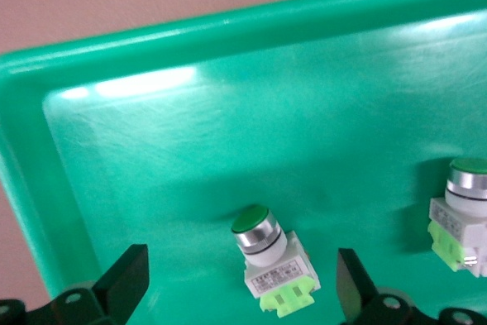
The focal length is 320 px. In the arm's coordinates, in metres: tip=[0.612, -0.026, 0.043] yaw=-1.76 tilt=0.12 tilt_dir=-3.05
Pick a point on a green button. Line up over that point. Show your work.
Green button: at (273, 261)
Going straight down, the gripper lands at: (244, 245)
Error right in the picture: about 0.016 m
Error up in the picture: about -0.011 m
Picture right, in the arm's axes = (cos(yaw), sin(yaw)) = (cos(-1.76), sin(-1.76)) = (-0.188, -0.982)
Picture up, in the arm's axes = (-sin(yaw), cos(yaw)) = (0.982, -0.188)
Move = error right * picture right + error up * picture up = 0.016 * (-0.188, -0.982) + (-0.011) * (0.982, -0.188) = (-0.014, -0.014) m
New position = tip + move = (0.612, -0.026) + (-0.014, -0.014) = (0.598, -0.040) m
Distance to move = sqrt((-0.014)^2 + (-0.014)^2) = 0.01980 m
Lined up already (within 0.02 m)? 0.01980 < 0.02, so yes
